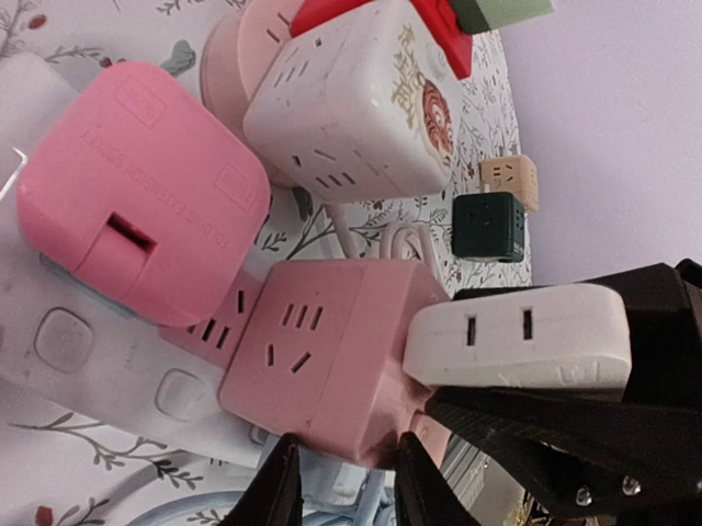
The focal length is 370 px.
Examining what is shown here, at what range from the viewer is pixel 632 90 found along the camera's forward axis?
1.516 feet

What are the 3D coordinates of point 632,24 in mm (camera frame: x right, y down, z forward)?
(489, -401, 425)

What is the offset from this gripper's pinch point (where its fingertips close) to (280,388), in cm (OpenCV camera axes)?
(-2.0, -1.5, 1.0)

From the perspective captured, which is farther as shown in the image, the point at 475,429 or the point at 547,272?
the point at 547,272

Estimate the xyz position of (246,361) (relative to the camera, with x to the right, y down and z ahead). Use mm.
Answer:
(-33, 34, 117)

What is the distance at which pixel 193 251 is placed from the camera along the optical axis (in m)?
0.094

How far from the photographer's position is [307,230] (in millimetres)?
193

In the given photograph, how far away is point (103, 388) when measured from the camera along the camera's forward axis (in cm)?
9.2

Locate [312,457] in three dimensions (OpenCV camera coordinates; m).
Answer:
(-0.010, 0.057, 0.097)

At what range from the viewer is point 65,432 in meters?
0.097

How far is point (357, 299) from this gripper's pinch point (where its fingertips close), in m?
0.043

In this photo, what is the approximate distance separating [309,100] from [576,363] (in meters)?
0.097

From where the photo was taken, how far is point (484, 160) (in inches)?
15.27

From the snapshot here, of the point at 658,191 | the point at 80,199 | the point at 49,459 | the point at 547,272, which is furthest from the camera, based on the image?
the point at 547,272

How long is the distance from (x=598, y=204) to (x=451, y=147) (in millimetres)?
587

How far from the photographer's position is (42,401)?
0.092 metres

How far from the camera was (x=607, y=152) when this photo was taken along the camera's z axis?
519mm

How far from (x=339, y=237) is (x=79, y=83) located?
0.490 ft

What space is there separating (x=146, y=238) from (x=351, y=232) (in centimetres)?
14.6

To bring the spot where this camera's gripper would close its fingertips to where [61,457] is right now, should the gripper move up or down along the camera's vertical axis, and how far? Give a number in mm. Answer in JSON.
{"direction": "down", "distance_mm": 19}

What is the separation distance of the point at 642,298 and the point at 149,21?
0.680 ft

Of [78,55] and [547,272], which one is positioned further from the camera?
[547,272]

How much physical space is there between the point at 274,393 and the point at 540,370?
0.237 feet

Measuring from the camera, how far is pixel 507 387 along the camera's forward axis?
3.26 inches

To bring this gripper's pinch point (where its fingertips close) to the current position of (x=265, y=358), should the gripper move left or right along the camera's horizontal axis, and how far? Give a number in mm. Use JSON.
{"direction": "left", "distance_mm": 26}

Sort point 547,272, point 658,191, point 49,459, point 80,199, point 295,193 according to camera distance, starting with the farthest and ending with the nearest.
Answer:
point 547,272, point 658,191, point 295,193, point 49,459, point 80,199

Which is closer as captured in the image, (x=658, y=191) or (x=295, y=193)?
(x=295, y=193)
